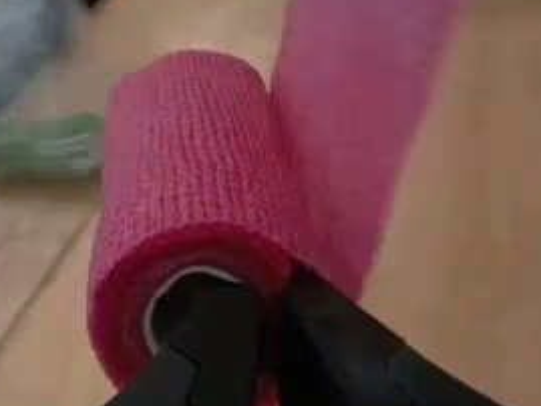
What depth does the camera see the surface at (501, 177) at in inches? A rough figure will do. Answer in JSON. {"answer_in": 12}
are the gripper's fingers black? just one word yes
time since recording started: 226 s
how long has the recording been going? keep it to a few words 226 seconds
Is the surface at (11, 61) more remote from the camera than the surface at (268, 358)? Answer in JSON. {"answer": true}
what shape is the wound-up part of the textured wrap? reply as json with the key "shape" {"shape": "cylinder"}
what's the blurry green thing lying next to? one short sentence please it's next to the pink roll.
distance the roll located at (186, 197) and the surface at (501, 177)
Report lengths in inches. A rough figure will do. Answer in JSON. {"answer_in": 9}
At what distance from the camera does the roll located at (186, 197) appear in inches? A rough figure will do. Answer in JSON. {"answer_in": 4}
